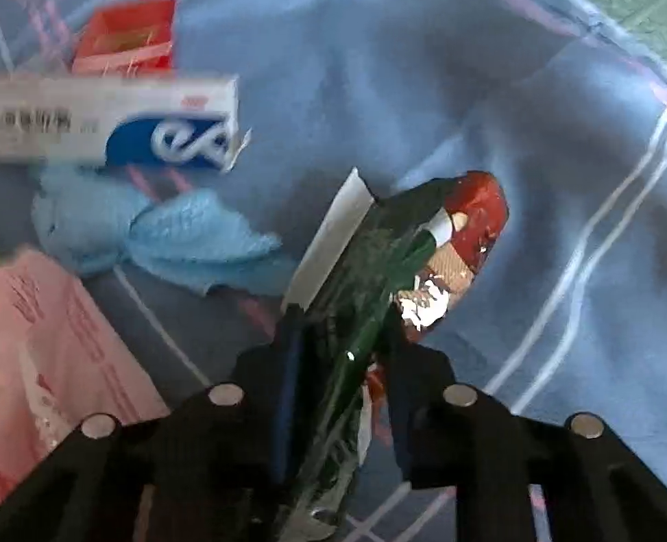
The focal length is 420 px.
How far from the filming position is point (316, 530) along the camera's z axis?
8.9 centimetres

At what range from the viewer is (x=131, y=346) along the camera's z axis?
0.14m

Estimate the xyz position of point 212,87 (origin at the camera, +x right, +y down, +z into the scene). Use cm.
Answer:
(-4.4, -6.5, 13.7)

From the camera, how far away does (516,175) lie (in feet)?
0.61

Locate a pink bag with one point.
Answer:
(42, 361)

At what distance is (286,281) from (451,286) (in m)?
0.06

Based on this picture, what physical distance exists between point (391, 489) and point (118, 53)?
0.22 meters

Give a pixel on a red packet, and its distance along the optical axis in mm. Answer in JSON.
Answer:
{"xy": [128, 35], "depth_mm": 178}

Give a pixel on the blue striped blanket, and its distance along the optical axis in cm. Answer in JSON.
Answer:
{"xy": [495, 80], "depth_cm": 21.6}

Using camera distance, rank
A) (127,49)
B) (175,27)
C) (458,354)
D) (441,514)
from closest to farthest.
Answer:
(441,514) < (458,354) < (127,49) < (175,27)

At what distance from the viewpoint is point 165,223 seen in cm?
14.0

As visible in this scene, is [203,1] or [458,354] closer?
[458,354]

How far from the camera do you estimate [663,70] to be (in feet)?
0.88

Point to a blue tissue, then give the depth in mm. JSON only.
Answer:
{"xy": [166, 231], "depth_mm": 140}

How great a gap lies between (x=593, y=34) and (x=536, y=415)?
12.70 inches

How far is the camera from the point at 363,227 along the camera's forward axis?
5.11 inches

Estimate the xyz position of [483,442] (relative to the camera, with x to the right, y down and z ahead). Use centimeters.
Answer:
(2.6, 3.1, 6.7)

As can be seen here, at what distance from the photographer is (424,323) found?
0.398 ft

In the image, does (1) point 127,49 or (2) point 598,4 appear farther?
(2) point 598,4

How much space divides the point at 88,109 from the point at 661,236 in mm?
287

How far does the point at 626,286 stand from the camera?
16.5cm
